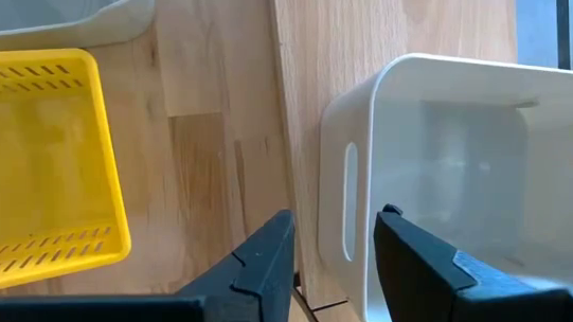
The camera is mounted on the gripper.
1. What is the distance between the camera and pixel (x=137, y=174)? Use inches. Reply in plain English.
From the viewpoint of this photo, pixel (x=137, y=174) is 9.6 in away.
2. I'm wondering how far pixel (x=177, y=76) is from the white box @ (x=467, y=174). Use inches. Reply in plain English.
The 3D distance between the white box @ (x=467, y=174) and pixel (x=177, y=76) comes to 9.3 in.
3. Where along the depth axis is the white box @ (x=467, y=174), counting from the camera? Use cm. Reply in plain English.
The distance from the camera to the white box @ (x=467, y=174) is 27.3 cm.
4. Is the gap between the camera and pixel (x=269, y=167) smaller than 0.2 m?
No.
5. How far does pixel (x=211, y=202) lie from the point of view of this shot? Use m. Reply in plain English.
Measured from the camera, pixel (x=211, y=202) is 0.258 m away.
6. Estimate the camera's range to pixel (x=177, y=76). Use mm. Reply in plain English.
The z-distance from the camera to pixel (x=177, y=76) is 248 mm.
